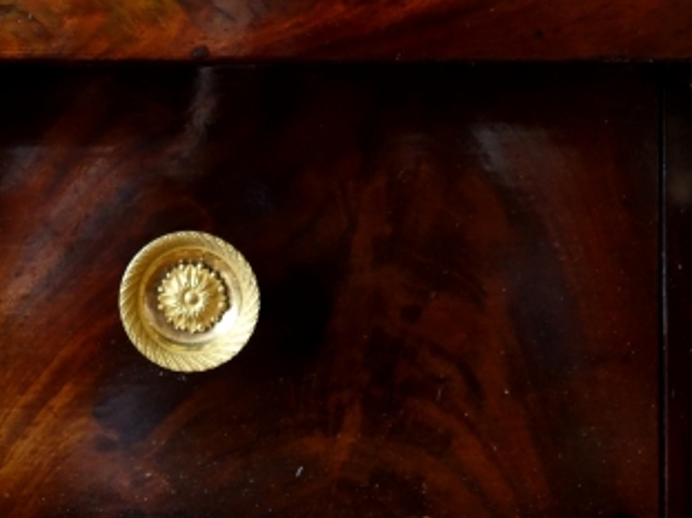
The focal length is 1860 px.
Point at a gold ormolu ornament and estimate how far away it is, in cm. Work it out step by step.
Pixel: (190, 301)
Edges: (154, 241), (225, 361)
Size in the image = √((225 - 154)² + (361 - 241)²) = 139 px
Actual size ≈ 5.0 cm
Depth = focal length × actual size / size in the image = 1860 × 5.0 / 139 = 66.9 cm
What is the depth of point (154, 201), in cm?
68.6
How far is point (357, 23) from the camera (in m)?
0.640
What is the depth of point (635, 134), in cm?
68.5
